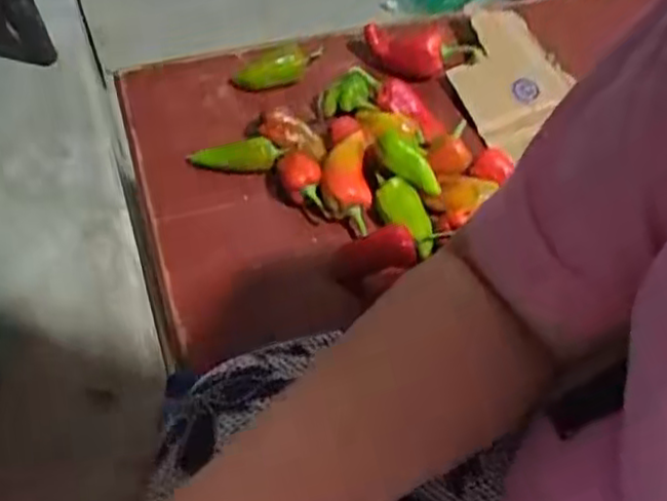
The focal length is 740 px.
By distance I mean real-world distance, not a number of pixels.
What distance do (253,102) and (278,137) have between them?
118 mm

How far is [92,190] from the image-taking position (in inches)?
26.42

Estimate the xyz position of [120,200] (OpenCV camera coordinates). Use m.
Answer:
(-0.199, -0.047, 0.680)

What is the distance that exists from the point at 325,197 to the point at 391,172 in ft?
0.202

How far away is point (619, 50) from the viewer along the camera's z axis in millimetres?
303

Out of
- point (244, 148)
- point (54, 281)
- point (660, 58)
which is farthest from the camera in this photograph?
point (244, 148)

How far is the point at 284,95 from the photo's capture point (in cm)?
78.5

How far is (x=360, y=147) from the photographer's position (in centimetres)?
65.8

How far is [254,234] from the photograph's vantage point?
70.1 cm

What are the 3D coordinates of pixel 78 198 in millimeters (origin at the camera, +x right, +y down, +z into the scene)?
(-235, -48, 669)

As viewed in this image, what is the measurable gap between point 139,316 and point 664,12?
0.460 m

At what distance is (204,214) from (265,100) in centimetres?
17.0

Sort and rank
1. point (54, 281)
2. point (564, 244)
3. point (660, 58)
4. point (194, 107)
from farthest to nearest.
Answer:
point (194, 107), point (54, 281), point (564, 244), point (660, 58)

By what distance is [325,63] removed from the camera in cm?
79.2

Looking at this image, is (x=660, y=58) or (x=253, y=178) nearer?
(x=660, y=58)

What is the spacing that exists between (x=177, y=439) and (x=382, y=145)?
1.161 feet

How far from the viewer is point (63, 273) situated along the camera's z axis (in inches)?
24.91

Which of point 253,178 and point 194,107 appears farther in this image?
point 194,107

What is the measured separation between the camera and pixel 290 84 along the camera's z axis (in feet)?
2.568

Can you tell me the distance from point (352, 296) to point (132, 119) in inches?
12.93

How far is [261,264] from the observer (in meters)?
0.627

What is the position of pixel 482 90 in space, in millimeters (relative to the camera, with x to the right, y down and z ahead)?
(147, -157, 764)

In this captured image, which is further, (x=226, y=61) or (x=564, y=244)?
(x=226, y=61)
